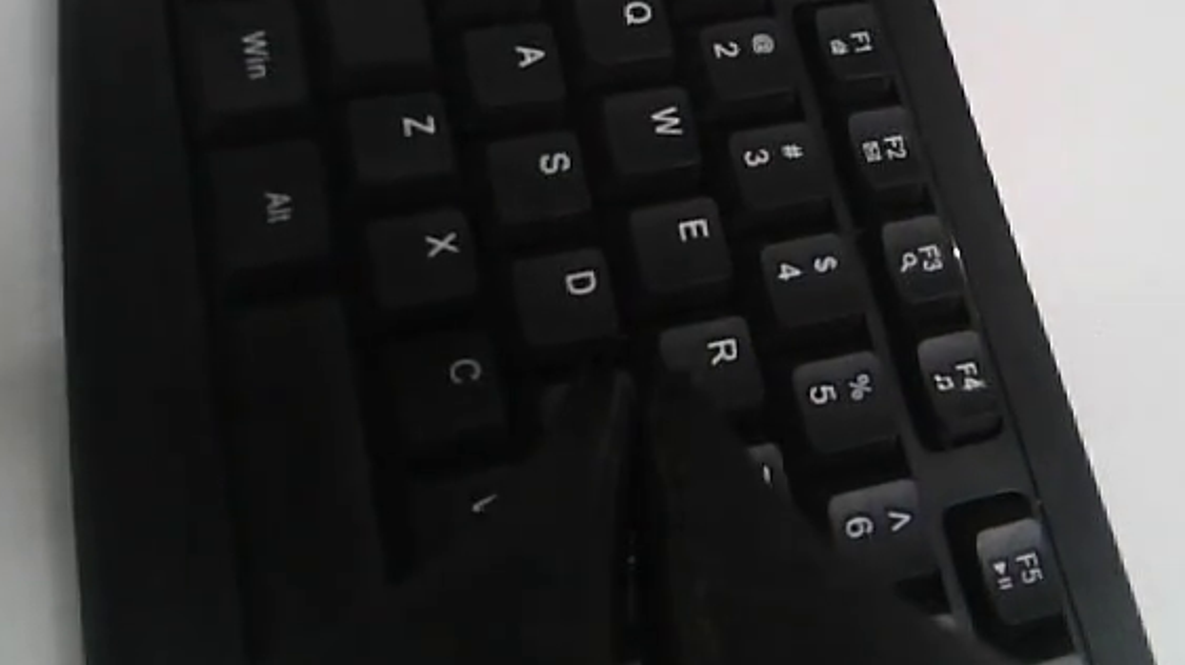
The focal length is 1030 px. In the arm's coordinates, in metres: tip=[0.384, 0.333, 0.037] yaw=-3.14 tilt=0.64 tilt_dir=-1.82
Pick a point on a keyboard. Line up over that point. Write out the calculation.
Keyboard: pixel (447, 114)
Spot straight below the gripper: (593, 497)
Error right in the image ≈ -0.024 m
Error up in the image ≈ 0.056 m
Image right, in the arm's axes = (cos(yaw), sin(yaw)) = (cos(-3.14), sin(-3.14)) = (-1.000, -0.002)
Image up, in the arm's axes = (-sin(yaw), cos(yaw)) = (0.002, -1.000)
Move = error right × image right + error up × image up = -0.024 × (-1.000, -0.002) + 0.056 × (0.002, -1.000) = (0.024, -0.056) m
Goal = tip + move = (0.384, 0.333) + (0.024, -0.056) = (0.408, 0.277) m
Length of the move = √(0.024² + (-0.056)²) = 0.061 m
Already lined up (within 0.02 m)? 0.061 ≥ 0.02, so no
